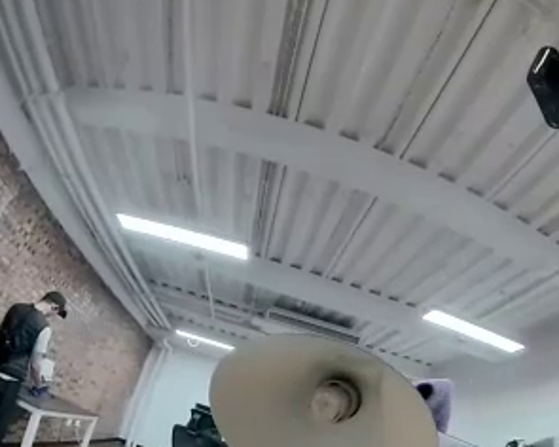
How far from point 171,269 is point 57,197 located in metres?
1.827

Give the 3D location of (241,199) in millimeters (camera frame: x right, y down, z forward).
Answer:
(-338, -218, 2657)

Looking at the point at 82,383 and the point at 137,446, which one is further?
the point at 137,446

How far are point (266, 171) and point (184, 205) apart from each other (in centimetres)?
98.8

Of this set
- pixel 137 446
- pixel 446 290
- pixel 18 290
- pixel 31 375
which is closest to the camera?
pixel 31 375

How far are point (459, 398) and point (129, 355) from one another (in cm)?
542.7

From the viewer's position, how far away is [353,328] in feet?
12.736

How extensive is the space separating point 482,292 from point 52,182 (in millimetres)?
4335

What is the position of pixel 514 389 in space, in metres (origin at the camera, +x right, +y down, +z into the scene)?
(3.001, 1.832, 2.537)

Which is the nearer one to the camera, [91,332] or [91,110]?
[91,110]

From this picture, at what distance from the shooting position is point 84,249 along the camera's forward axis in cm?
279.7

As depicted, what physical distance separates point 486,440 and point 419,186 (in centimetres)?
343.8

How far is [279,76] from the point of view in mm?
1825

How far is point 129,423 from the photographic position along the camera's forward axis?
375.5cm

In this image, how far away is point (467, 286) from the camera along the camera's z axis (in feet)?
8.806

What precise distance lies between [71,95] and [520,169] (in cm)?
323.8

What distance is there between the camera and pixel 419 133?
183.3cm

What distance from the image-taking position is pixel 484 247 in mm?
2279

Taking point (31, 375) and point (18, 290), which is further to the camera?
point (18, 290)

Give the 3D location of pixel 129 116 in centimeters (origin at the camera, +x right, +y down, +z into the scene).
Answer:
(-98.7, -76.9, 189.1)

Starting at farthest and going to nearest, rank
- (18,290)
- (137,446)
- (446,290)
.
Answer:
1. (137,446)
2. (446,290)
3. (18,290)

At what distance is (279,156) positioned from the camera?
6.301 feet

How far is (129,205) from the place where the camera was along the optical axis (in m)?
3.042
